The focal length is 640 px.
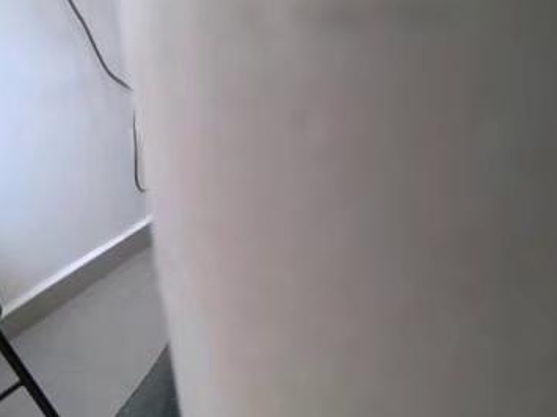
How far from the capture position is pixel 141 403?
8.2cm

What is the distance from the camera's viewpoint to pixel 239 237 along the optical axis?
0.063m

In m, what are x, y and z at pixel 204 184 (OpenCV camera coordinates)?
(-0.007, -0.002, 0.064)

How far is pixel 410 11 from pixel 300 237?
23mm

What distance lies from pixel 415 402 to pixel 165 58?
40 mm

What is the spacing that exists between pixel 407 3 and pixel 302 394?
38 mm

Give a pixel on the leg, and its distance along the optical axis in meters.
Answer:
(447,224), 0.056 meters

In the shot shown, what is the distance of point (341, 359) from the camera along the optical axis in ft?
0.198

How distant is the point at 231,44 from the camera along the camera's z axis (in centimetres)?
5.9

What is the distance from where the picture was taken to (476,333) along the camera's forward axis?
0.057 metres

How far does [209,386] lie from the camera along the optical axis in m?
0.068

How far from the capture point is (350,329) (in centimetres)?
6.0

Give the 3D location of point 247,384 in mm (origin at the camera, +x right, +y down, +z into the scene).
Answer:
(-3, 18, 65)

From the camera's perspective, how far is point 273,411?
0.064 meters

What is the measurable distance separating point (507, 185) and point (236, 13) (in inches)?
1.13
